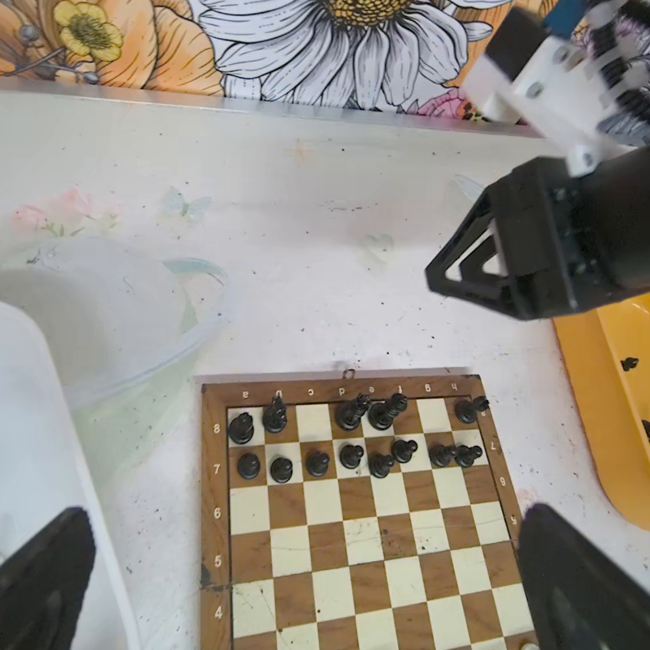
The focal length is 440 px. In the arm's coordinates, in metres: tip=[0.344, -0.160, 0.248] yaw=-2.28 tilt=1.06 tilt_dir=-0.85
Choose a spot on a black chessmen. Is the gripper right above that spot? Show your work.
Black chessmen: pixel (244, 424)
Where the gripper would land: (219, 573)
Error right in the picture ≈ 0.007 m
Error up in the picture ≈ 0.080 m
Picture right, in the arm's axes = (cos(yaw), sin(yaw)) = (cos(-2.28), sin(-2.28)) = (-0.651, -0.759)
Picture up, in the arm's axes = (-sin(yaw), cos(yaw)) = (0.759, -0.651)
Move = error right × picture right + error up × picture up = 0.007 × (-0.651, -0.759) + 0.080 × (0.759, -0.651) = (0.056, -0.057) m
Goal = tip + move = (0.344, -0.160) + (0.056, -0.057) = (0.400, -0.217) m
Distance to move = √(0.056² + (-0.057)²) = 0.080 m
Lined up (within 0.02 m)? 0.080 ≥ 0.02, so no
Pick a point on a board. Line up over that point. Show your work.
Board: pixel (361, 573)
Where the gripper would land: (219, 573)
Error right in the picture ≈ 0.093 m
Error up in the picture ≈ -0.001 m
Picture right, in the arm's axes = (cos(yaw), sin(yaw)) = (cos(-2.28), sin(-2.28)) = (-0.651, -0.759)
Picture up, in the arm's axes = (-sin(yaw), cos(yaw)) = (0.759, -0.651)
Move = error right × picture right + error up × picture up = 0.093 × (-0.651, -0.759) + (-0.001) × (0.759, -0.651) = (-0.061, -0.070) m
Goal = tip + move = (0.344, -0.160) + (-0.061, -0.070) = (0.283, -0.230) m
Distance to move = √((-0.061)² + (-0.070)²) = 0.093 m
Lined up to begin with (within 0.02 m)? 0.093 ≥ 0.02, so no
